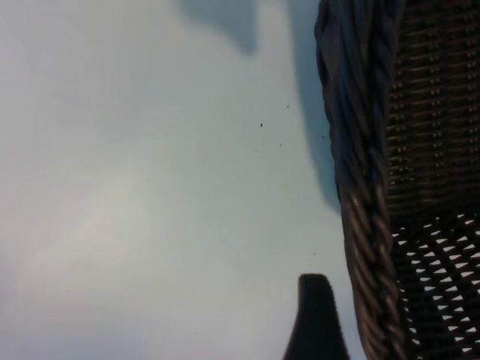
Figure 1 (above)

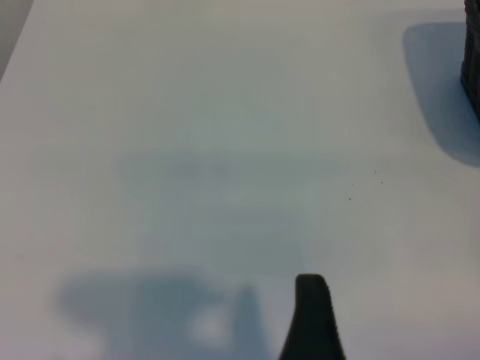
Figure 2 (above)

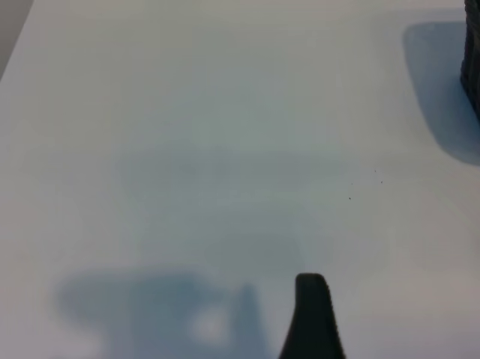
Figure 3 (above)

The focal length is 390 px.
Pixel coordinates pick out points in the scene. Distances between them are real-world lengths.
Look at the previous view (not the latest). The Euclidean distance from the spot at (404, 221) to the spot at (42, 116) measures 27.6 cm.
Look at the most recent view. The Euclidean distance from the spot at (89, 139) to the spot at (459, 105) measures 29.0 cm.
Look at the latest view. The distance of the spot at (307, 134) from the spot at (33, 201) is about 19.8 cm.
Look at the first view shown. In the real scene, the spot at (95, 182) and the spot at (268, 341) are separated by 17.7 cm, point to point.
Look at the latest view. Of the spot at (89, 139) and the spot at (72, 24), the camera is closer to the spot at (89, 139).
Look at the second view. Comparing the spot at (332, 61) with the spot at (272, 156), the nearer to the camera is the spot at (272, 156).
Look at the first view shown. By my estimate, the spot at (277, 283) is 28.2 cm from the camera.
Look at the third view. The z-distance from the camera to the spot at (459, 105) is 31.2 cm.
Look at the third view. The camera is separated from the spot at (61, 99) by 31.1 cm.
